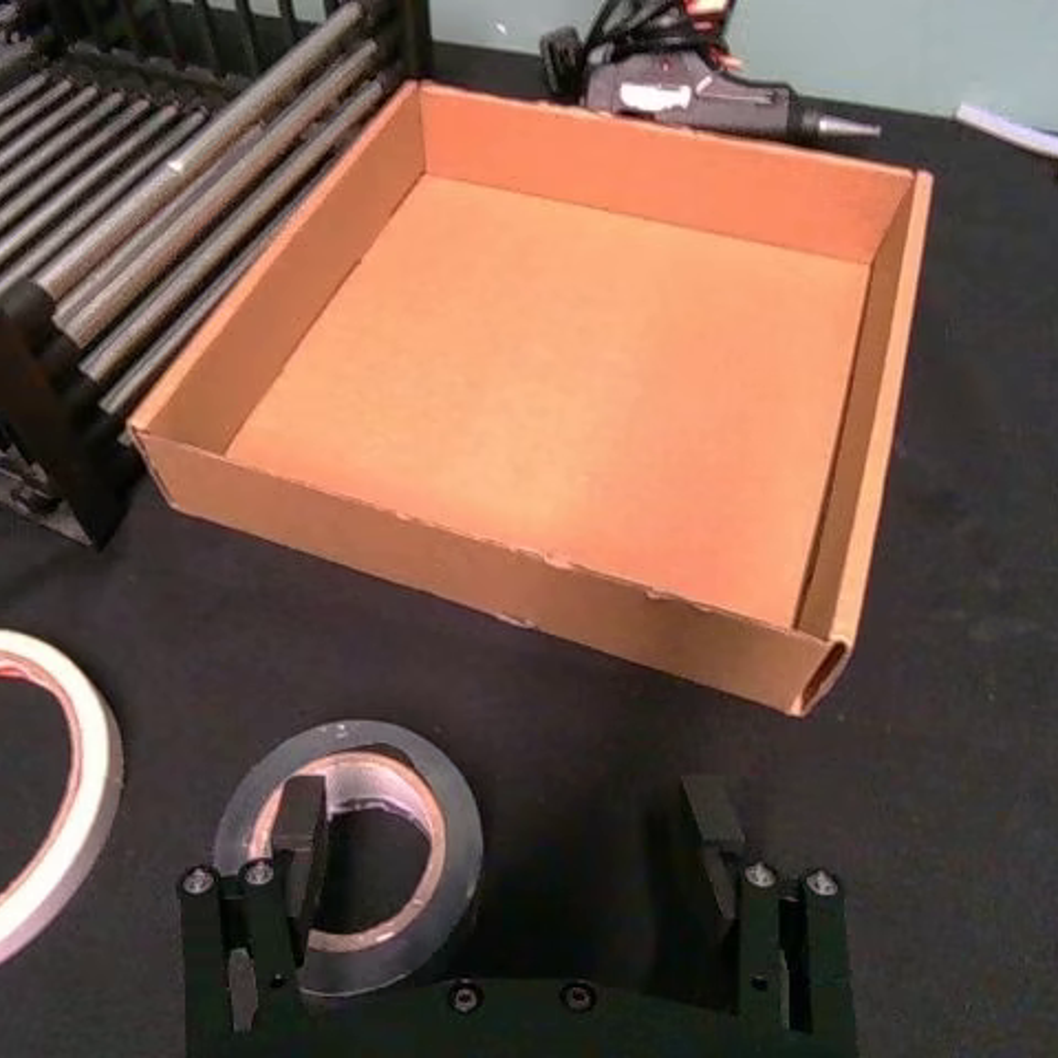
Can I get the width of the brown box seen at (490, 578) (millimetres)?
~202 mm
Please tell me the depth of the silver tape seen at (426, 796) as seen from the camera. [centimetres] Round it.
~21 cm
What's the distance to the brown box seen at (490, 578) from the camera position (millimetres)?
~234 mm
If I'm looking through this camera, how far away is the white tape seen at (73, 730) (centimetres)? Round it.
~22 cm
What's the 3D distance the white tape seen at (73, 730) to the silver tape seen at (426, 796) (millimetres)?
~94 mm
